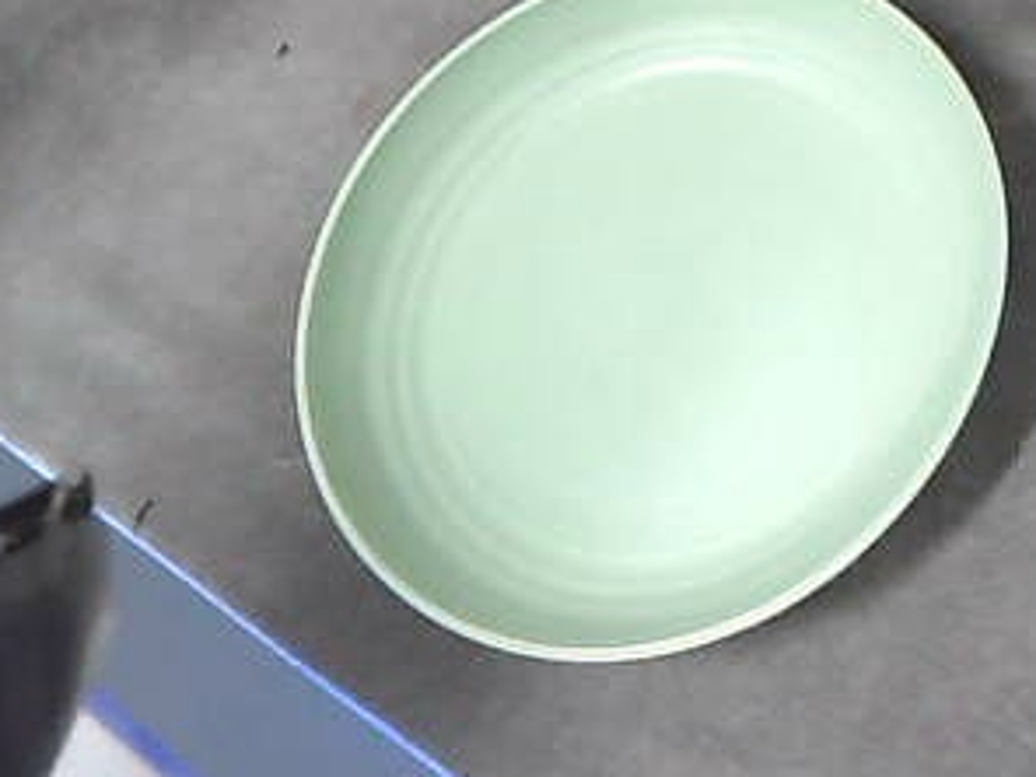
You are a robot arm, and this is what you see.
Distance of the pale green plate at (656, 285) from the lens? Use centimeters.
43.1cm
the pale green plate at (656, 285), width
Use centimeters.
19.7cm
